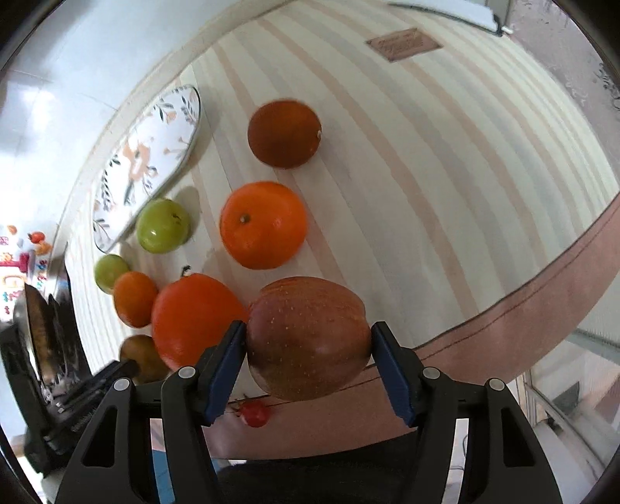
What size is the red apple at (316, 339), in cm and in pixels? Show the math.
Actual span: about 5.2 cm
Opposite edges: (246, 339), (371, 339)
Apparent span = 371 - 246 = 125 px
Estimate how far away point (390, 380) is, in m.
0.076
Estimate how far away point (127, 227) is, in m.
0.244
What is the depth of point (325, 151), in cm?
17.6
